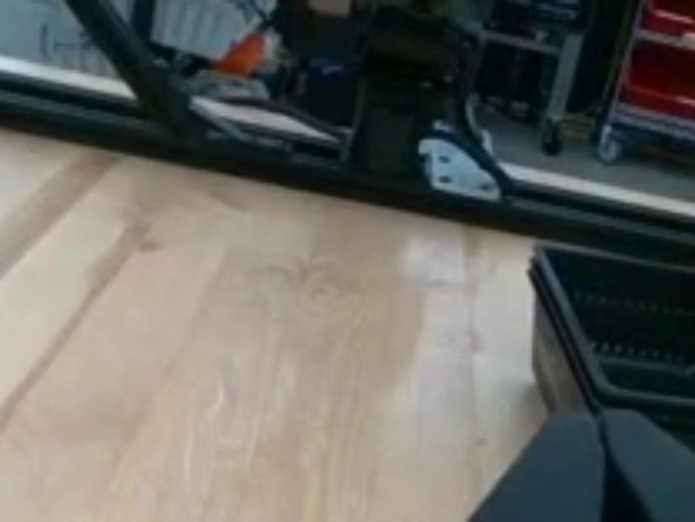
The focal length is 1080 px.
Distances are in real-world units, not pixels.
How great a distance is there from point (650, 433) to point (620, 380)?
1.450 feet

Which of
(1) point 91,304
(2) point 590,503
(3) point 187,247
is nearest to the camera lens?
(2) point 590,503

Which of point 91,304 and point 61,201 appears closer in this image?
point 91,304

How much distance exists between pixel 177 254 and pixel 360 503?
0.754ft

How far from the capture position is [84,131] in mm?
729

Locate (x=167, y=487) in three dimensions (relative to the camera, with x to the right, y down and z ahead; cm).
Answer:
(-6.2, 8.0, 39.2)

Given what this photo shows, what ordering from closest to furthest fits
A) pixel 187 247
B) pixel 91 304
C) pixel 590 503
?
pixel 590 503 → pixel 91 304 → pixel 187 247

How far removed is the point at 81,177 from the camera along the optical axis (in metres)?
0.672

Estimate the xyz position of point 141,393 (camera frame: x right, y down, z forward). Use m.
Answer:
(-0.081, 0.054, 0.450)

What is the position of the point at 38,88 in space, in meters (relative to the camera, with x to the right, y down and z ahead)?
(-0.206, -0.117, 0.768)

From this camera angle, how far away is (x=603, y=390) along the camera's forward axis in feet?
1.298

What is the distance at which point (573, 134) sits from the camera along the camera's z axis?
380.2 centimetres

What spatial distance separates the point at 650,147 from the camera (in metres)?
3.779

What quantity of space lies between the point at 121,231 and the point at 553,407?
260mm

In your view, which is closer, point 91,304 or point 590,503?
point 590,503

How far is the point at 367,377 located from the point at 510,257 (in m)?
0.215

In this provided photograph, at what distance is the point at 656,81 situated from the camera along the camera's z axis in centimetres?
368.0

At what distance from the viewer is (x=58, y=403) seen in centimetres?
43.2

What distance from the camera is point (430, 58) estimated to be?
0.715m

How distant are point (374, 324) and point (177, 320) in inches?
3.88

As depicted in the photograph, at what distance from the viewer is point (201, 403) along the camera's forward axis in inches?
17.72
